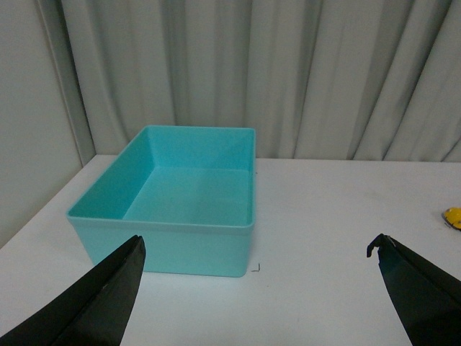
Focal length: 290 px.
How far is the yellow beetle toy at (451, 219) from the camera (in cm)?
53.4
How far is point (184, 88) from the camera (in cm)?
59.9
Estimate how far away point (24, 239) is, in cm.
47.0
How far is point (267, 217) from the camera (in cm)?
51.8
